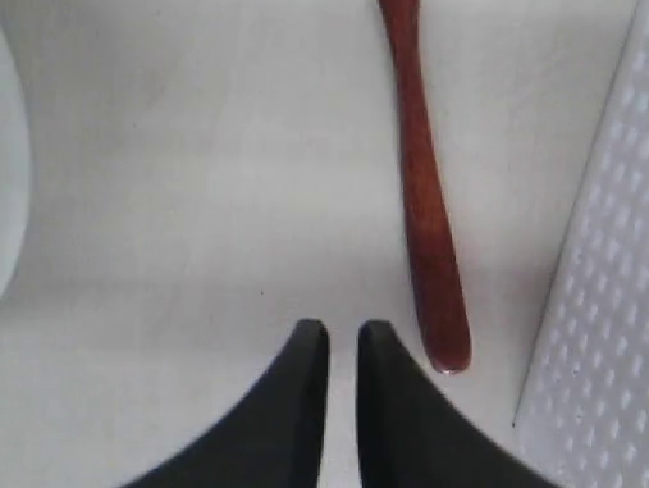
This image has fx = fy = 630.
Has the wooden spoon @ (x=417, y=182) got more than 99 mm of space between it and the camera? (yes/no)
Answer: Yes
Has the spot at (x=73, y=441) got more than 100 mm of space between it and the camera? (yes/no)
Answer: Yes
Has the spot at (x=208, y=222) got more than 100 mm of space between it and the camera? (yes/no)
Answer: Yes
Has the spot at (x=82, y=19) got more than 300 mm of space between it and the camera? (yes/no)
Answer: No
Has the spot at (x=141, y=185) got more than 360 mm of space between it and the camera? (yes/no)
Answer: No
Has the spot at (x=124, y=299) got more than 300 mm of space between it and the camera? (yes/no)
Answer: No
